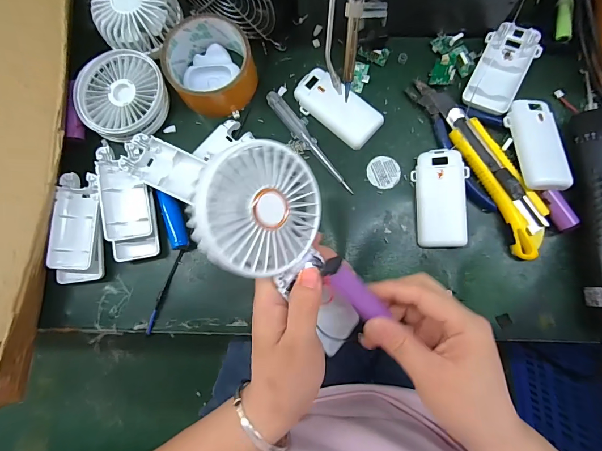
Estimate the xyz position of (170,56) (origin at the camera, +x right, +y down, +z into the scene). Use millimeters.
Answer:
(-131, -169, 359)

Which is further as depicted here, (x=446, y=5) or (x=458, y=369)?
(x=446, y=5)

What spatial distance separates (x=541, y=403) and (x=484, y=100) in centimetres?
82.9

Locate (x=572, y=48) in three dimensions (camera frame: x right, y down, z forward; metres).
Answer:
(0.272, -0.178, 0.359)

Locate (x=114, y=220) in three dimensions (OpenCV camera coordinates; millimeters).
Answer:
(-184, -5, 354)

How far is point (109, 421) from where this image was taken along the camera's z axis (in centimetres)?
107.7

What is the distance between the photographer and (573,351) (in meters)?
0.782

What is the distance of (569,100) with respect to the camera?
1.211 feet

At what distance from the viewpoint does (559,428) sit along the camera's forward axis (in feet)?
2.635

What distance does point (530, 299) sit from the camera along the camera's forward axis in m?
0.339

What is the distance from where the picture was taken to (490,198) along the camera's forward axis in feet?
1.138

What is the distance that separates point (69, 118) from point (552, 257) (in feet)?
1.663

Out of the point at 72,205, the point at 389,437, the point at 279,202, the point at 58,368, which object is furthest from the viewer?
the point at 58,368

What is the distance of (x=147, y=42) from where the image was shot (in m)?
0.370

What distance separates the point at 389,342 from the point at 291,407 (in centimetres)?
8.3

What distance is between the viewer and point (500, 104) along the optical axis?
0.351 m

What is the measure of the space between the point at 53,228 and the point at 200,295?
15.8cm

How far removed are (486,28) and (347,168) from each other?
203mm

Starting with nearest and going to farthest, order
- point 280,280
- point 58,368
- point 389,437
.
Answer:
point 280,280 → point 389,437 → point 58,368

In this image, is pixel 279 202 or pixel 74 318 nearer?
pixel 279 202

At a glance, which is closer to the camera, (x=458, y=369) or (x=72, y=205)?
(x=458, y=369)

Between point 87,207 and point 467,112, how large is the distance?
1.291 ft

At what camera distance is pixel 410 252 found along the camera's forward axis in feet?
1.158
